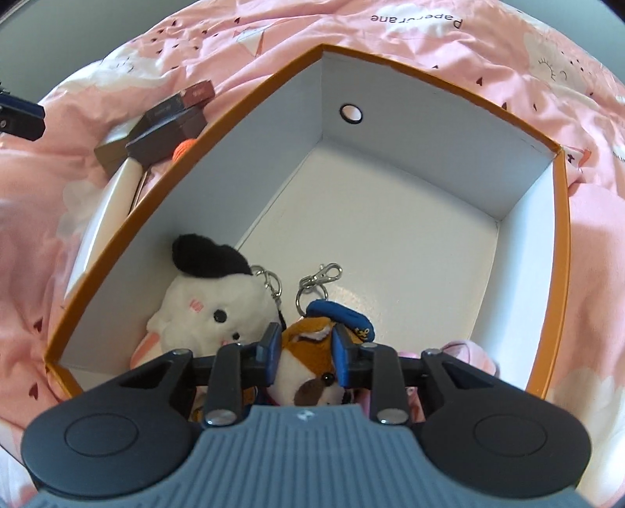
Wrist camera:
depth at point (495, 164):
20.5 cm
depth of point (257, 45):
36.3 cm
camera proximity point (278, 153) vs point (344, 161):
point (278, 153)
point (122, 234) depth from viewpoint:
13.1 cm
